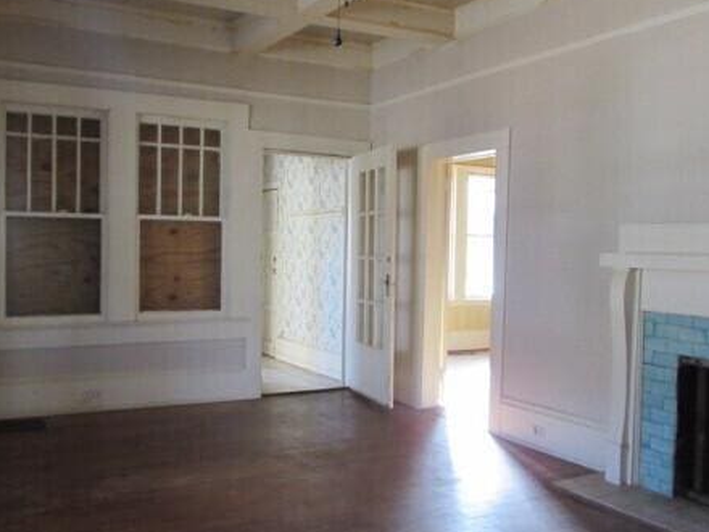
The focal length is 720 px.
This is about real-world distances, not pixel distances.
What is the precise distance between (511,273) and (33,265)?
3.49 meters

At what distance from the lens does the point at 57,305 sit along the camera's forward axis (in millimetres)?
5323

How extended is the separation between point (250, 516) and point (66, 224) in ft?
9.72

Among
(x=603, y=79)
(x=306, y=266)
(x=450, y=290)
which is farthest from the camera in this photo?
(x=450, y=290)

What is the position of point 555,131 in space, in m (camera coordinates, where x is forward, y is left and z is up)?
(4.69, -1.27, 0.86)

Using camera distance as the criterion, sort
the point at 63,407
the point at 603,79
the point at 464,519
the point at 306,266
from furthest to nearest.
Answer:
the point at 306,266
the point at 63,407
the point at 603,79
the point at 464,519

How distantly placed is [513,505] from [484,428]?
1.57 meters

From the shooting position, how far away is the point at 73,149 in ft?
17.4

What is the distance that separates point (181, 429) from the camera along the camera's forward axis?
4953mm

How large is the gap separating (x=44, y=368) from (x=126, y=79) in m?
2.28

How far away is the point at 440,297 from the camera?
587 centimetres

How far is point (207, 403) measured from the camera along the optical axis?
5749mm

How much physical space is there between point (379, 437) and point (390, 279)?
135 centimetres

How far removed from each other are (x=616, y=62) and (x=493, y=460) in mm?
2498

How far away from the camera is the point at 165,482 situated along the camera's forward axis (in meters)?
3.85

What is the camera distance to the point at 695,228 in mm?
3797

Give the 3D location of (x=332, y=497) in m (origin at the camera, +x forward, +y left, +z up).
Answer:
(3.75, 0.12, -1.21)

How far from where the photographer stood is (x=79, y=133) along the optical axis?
533 centimetres

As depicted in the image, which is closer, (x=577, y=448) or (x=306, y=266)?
(x=577, y=448)

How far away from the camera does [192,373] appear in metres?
5.77

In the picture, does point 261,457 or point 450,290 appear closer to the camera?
point 261,457

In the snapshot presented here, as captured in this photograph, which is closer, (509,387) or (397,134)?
(509,387)

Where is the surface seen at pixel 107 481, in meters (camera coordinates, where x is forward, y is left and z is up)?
(3.84, 1.35, -1.18)
